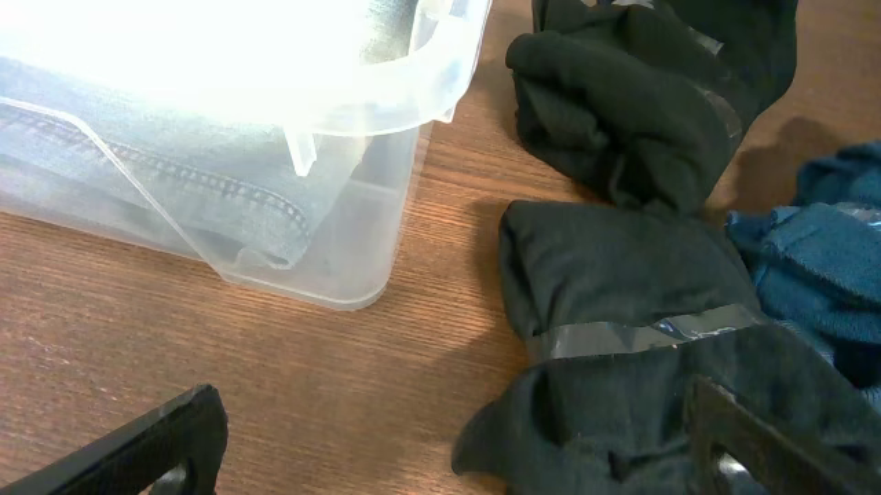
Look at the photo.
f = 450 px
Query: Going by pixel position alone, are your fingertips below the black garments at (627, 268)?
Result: Yes.
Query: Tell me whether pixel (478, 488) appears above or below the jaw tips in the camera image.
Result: Below.
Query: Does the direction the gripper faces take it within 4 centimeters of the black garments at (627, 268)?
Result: No.
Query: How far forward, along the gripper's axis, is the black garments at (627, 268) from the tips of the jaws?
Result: Approximately 99 millimeters.
